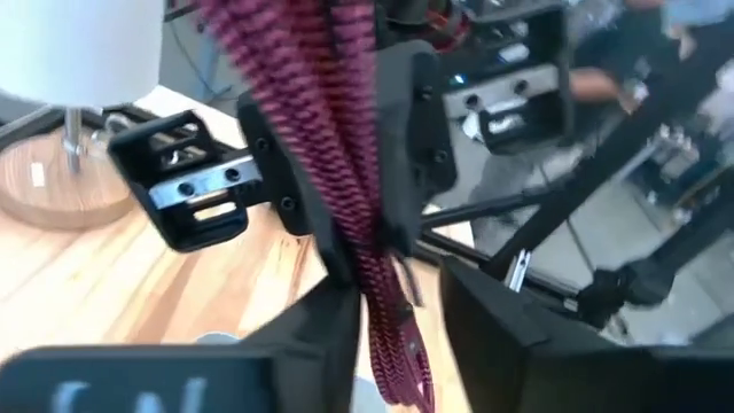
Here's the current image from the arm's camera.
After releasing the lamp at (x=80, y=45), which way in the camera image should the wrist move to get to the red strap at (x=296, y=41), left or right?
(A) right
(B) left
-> A
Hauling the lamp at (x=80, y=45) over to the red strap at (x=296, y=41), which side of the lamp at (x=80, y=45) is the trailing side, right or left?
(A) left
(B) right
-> A
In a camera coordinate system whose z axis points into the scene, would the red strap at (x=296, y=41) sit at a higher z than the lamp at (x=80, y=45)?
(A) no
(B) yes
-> A
